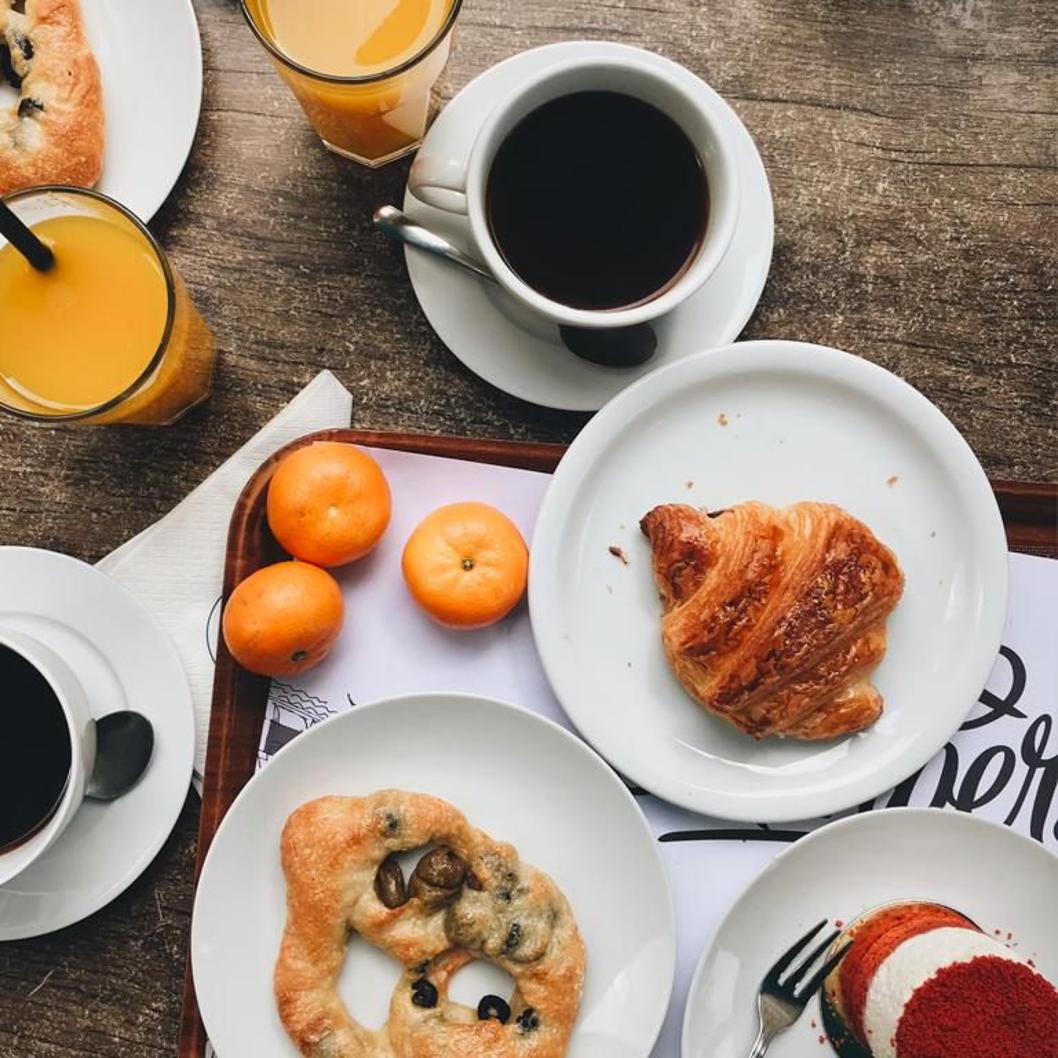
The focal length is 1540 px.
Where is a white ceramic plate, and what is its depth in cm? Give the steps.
Location: (777, 466)
Opposite edges: (562, 701), (959, 437)
Size in the image = sqrt((959 - 562)^2 + (701 - 437)^2) = 477 px
Physical size ≈ 19.5 cm
Depth = focal length * physical size / size in the image = 1540 * 19.5 / 477 = 63.0 cm
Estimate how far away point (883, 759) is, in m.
0.618
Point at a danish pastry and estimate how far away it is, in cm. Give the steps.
Location: (420, 933)
Opposite edges: (283, 861), (575, 1013)
Size in the image = sqrt((575 - 283)^2 + (1013 - 861)^2) = 329 px
Physical size ≈ 12.9 cm
Depth = focal length * physical size / size in the image = 1540 * 12.9 / 329 = 60.4 cm
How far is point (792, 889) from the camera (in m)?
0.613
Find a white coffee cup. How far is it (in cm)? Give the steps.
Location: (559, 83)
Opposite edges: (408, 182), (736, 177)
Size in the image = sqrt((736 - 408)^2 + (182 - 177)^2) = 328 px
Physical size ≈ 12.4 cm
Depth = focal length * physical size / size in the image = 1540 * 12.4 / 328 = 58.2 cm
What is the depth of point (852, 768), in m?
0.620
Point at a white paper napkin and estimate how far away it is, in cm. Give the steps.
Location: (201, 540)
Opposite edges: (197, 784), (325, 371)
Size in the image = sqrt((325 - 197)^2 + (784 - 371)^2) = 432 px
Physical size ≈ 18.3 cm
Depth = focal length * physical size / size in the image = 1540 * 18.3 / 432 = 65.2 cm
